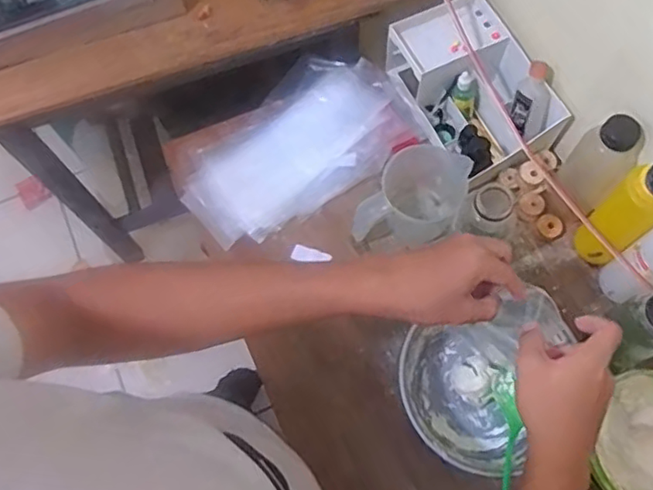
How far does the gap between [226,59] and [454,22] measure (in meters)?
0.31

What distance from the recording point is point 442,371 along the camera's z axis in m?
0.74

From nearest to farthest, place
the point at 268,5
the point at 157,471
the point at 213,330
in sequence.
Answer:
the point at 157,471, the point at 213,330, the point at 268,5

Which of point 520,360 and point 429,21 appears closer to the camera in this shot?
point 520,360

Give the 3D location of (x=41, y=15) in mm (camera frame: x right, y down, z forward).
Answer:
(-348, -281, 765)

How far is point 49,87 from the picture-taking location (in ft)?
2.61

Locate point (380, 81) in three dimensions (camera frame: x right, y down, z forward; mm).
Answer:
(78, -234, 861)

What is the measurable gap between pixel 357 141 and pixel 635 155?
0.35 metres

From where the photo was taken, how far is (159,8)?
80.8cm

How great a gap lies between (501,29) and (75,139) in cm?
107.4

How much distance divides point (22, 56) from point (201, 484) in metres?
0.63

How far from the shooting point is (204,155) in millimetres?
833

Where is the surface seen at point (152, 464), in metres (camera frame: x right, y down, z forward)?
(-0.110, 0.139, 0.401)

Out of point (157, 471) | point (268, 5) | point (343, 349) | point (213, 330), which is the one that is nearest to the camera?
point (157, 471)

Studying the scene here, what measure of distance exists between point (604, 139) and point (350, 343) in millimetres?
379

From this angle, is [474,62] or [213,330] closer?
[213,330]

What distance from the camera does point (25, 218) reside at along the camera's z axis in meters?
1.66

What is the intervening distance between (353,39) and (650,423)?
0.67m

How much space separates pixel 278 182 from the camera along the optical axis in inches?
32.54

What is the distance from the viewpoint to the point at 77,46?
31.98 inches

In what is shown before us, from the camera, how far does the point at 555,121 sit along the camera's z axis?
0.76 metres

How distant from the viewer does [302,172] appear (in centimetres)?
82.8

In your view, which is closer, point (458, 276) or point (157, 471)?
point (157, 471)
